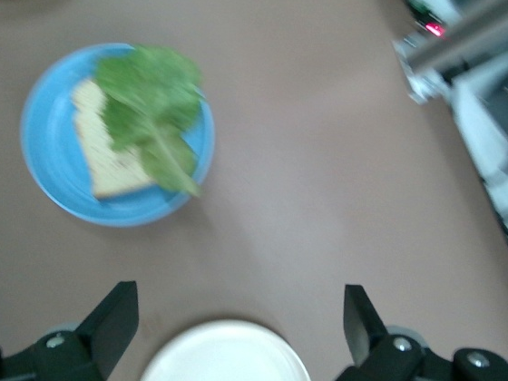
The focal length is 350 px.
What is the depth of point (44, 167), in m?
0.377
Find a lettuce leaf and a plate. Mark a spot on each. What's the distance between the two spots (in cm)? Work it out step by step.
Lettuce leaf: pixel (149, 85), depth ≈ 37.6 cm
Plate: pixel (50, 144), depth ≈ 38.3 cm
Difference in the image plane ≈ 12.8 cm
Depth difference = 38.3 - 37.6 = 0.7 cm
Straight-line distance = sqrt(difference in the image plane^2 + depth difference^2) = sqrt(12.8^2 + 0.7^2) = 12.8 cm
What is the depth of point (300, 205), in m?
0.435
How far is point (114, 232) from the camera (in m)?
0.402
